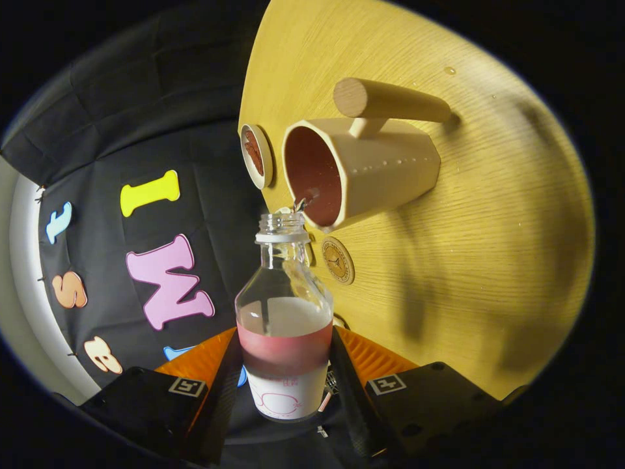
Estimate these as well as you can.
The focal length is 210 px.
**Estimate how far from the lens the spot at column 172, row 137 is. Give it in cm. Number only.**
80.0

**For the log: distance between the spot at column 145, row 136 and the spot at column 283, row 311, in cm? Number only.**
121.6

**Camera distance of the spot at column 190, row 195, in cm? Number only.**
74.7

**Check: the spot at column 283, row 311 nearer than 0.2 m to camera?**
yes

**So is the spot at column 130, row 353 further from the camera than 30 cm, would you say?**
yes

